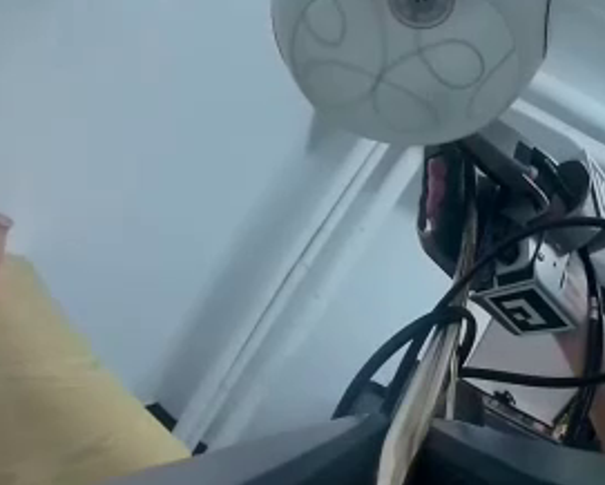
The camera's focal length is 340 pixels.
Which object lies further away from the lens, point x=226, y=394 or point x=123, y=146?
point x=226, y=394

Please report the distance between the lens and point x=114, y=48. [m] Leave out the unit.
0.67

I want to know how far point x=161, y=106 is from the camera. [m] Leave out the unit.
0.88

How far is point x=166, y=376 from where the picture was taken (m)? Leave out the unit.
1.56

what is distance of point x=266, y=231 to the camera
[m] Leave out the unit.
1.56

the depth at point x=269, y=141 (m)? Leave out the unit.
1.37

